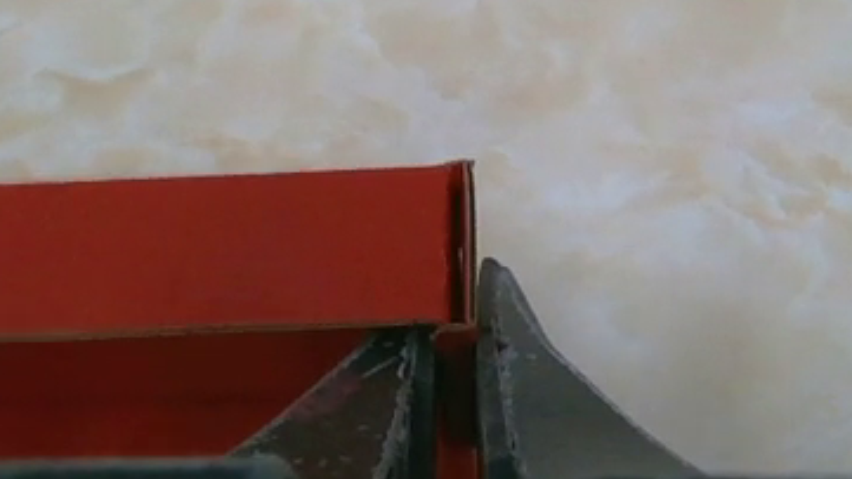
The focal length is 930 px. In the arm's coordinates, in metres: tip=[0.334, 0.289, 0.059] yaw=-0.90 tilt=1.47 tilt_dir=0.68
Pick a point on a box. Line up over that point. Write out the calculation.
Box: pixel (76, 317)
Going straight down, the gripper lands at: (465, 286)
Gap right in the image ≈ -0.045 m
Gap up in the image ≈ -0.021 m
Image right, in the arm's axes = (cos(yaw), sin(yaw)) = (cos(-0.90), sin(-0.90)) = (0.622, -0.783)
Image up, in the arm's axes = (-sin(yaw), cos(yaw)) = (0.783, 0.622)
Move = gap right × image right + gap up × image up = -0.045 × (0.622, -0.783) + (-0.021) × (0.783, 0.622) = (-0.044, 0.022) m
New position = tip + move = (0.334, 0.289) + (-0.044, 0.022) = (0.290, 0.311) m
Distance to move = √((-0.044)² + 0.022²) = 0.049 m
Already lined up (within 0.02 m)? 0.049 ≥ 0.02, so no
